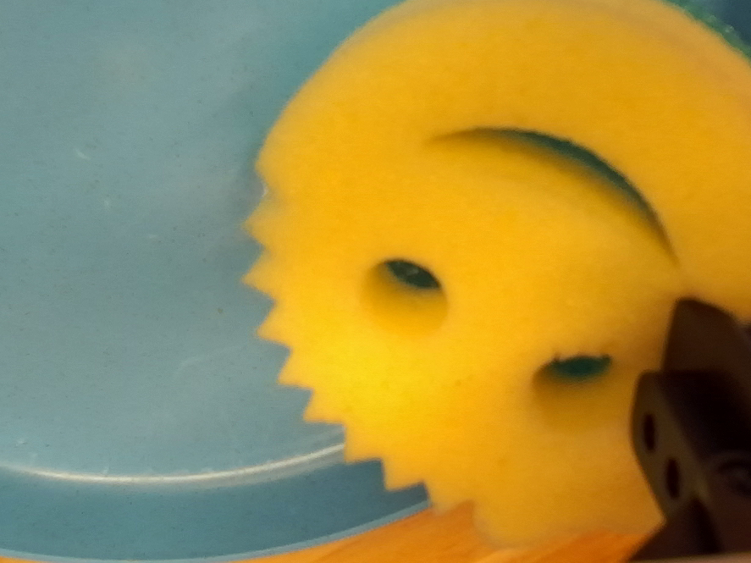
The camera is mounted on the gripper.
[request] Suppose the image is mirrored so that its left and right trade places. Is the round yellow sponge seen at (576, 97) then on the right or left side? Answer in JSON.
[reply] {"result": "left"}
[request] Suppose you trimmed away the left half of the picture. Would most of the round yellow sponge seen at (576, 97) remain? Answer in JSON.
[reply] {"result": "yes"}
